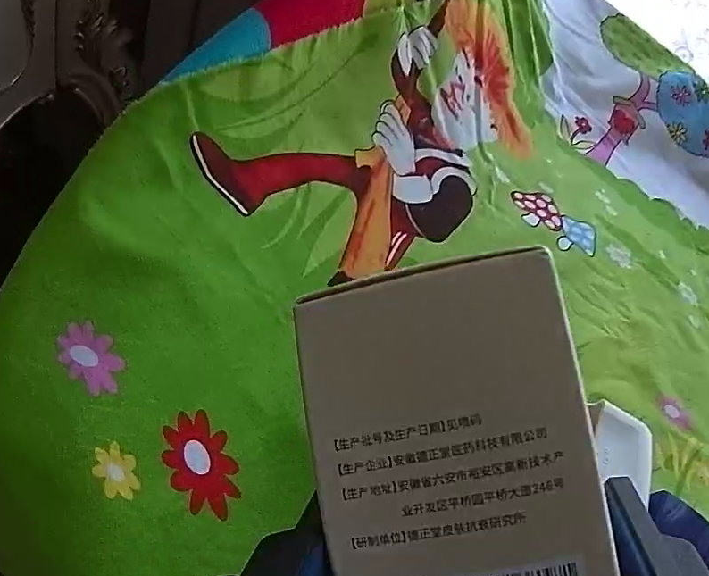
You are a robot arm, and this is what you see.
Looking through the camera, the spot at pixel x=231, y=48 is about 202 mm away.
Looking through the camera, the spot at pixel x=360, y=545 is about 87 mm away.
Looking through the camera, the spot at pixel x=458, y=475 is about 86 mm away.
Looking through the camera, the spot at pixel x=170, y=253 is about 186 mm away.
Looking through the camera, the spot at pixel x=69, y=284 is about 164 mm away.
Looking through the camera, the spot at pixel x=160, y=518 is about 157 mm away.
